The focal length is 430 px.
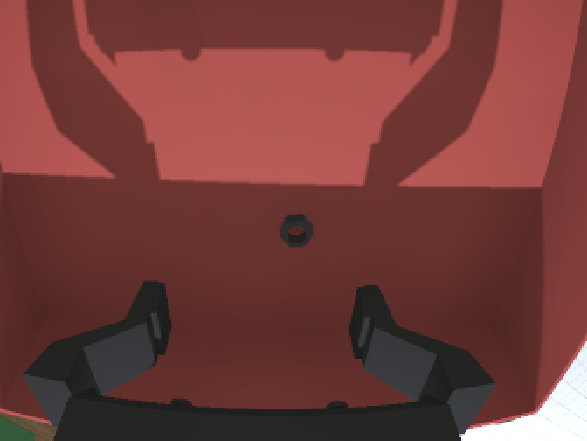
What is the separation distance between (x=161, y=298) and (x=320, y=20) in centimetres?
9.5

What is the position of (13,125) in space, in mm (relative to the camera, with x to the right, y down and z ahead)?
(-92, -28, 118)

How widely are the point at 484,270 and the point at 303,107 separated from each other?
10.0 cm

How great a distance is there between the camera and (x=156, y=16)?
4.12 inches

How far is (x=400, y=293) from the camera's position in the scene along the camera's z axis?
0.165m

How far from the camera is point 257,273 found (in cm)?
15.4

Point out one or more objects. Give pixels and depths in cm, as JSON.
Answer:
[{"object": "nut", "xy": [301, 237], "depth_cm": 14.4}, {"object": "bin", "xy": [261, 114], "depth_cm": 12.3}]

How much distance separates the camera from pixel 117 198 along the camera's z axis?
134 mm

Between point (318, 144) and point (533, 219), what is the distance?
0.091m

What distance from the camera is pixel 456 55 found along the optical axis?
116 millimetres

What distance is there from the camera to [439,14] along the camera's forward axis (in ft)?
0.359

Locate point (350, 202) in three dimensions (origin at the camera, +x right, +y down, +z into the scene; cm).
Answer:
(1.9, -0.6, 14.1)

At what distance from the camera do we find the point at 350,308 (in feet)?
0.547

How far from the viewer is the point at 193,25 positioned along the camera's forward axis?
0.351 ft
